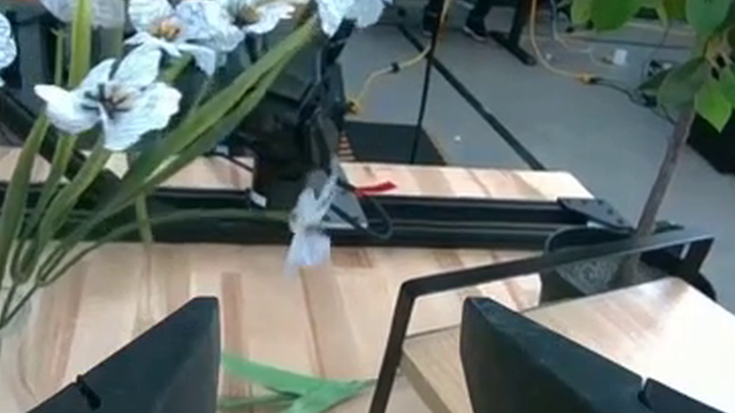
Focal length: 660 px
Let me know whether the point at (175, 359) is farther from the camera than 40 mm. (Y/N)
Y
From the camera's point of view, which is nearer: the point at (632, 375) or the point at (181, 286)?
the point at (632, 375)
For the log: distance between the point at (454, 341) and the point at (715, 173) in millimeters?
3348 mm
Which has the larger depth value, the point at (493, 379) or the point at (454, 341)?
the point at (454, 341)
From the camera's viewpoint, is the point at (626, 21) closer in than the point at (715, 173)? (Y/N)
Y
What's the as-the-crow-flies distance from the point at (493, 379) to the point at (181, 286) in millimeters?
481 mm
